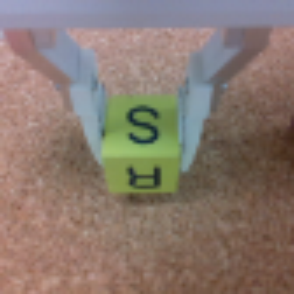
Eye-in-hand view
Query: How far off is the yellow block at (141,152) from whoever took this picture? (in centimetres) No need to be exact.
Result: That's 17 centimetres.
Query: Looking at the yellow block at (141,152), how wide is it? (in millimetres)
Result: 34 millimetres wide.
